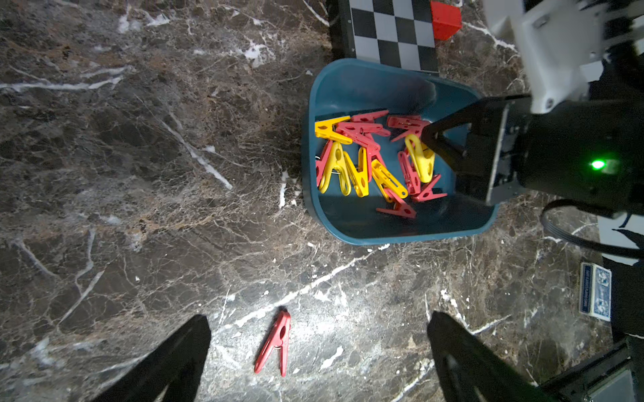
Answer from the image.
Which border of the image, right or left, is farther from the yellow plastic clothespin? left
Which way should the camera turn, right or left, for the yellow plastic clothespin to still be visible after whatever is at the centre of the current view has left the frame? right
